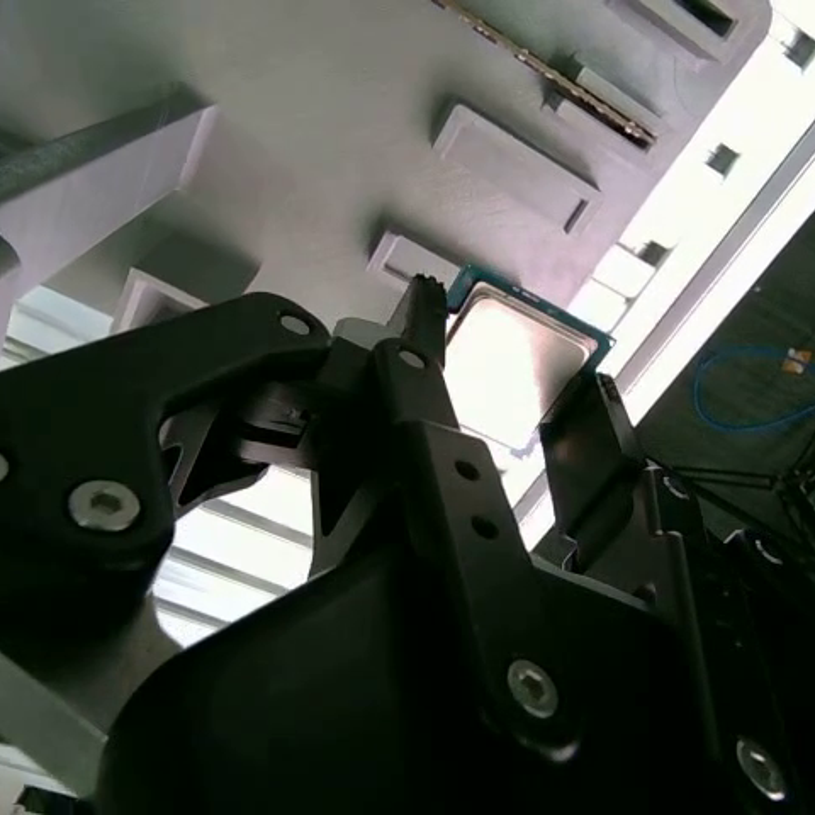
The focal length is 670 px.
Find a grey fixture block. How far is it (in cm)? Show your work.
Location: (520, 170)
Edges: (444, 124), (592, 217)
Apparent size = sqrt((592 - 444)**2 + (217 - 124)**2) = 175 px
Actual size ~ 5.9 cm
Distance from the camera = focal length * actual size / apparent size = 670 * 5.9 / 175 = 22.6 cm
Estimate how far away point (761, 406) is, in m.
1.286
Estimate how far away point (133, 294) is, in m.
0.213
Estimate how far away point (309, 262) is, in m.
0.248
